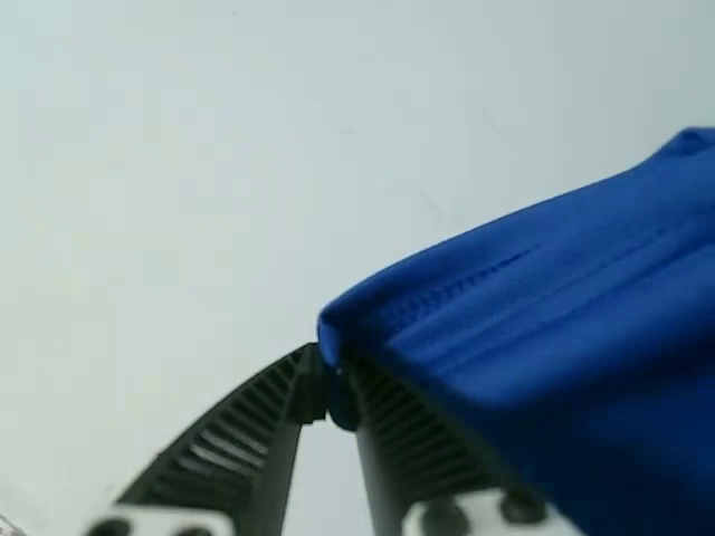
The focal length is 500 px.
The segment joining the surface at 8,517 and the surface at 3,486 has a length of 22mm.
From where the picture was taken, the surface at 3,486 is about 309mm away.
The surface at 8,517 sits 312mm from the camera.
